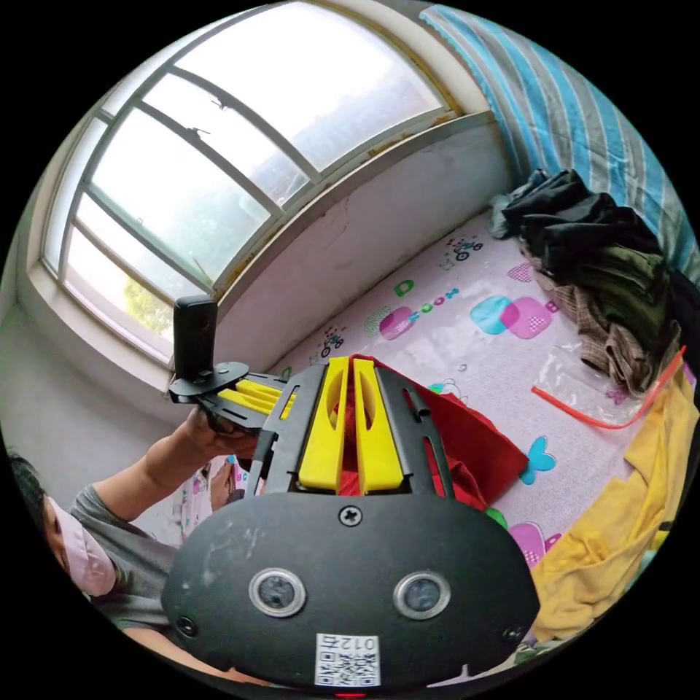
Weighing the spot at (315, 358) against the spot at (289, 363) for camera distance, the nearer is the spot at (315, 358).
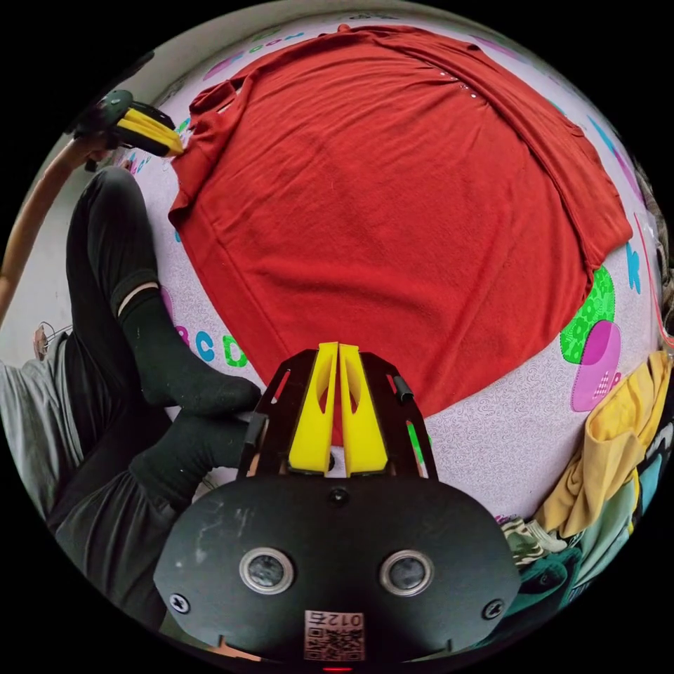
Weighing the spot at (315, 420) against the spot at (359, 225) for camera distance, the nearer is the spot at (315, 420).
